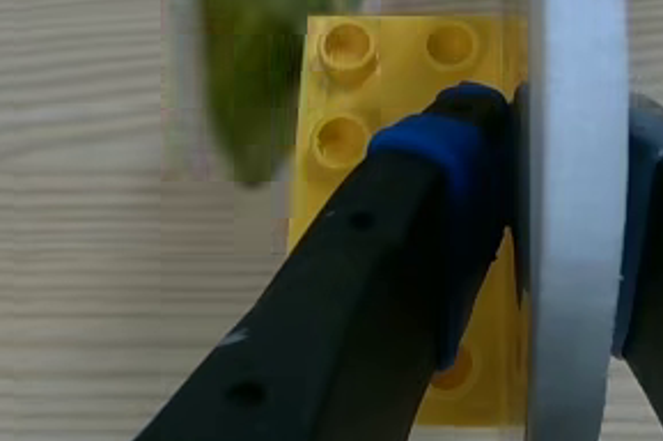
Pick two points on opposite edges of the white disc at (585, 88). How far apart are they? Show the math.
Physical size: about 1.1 cm
Edges: (528, 88), (627, 89)
Apparent size = sqrt((627 - 528)^2 + (89 - 88)^2) = 99 px
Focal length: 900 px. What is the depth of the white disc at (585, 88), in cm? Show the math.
Distance = focal length * physical size / apparent size = 900 * 1.1 / 99 = 10.0 cm
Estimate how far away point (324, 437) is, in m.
0.083
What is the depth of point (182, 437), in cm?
8.0
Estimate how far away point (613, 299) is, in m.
0.103
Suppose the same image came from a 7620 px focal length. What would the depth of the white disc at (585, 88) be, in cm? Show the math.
Distance = focal length * physical size / apparent size = 7620 * 1.1 / 99 = 84.7 cm
